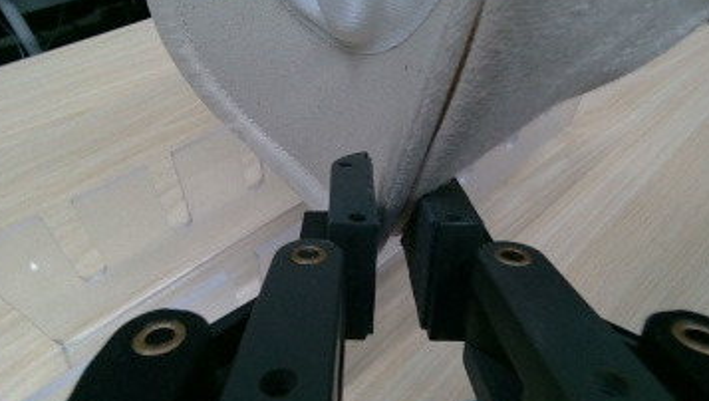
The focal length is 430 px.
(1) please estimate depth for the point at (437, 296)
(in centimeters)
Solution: About 8.7 centimeters.
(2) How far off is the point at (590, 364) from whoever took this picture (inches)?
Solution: About 2.1 inches.
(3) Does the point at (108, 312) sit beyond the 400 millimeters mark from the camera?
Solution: No.
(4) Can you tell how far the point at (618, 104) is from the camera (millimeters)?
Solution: About 302 millimeters.
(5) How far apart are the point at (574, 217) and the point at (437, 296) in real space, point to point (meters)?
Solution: About 0.180 meters.
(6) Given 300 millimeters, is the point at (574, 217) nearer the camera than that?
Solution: Yes.
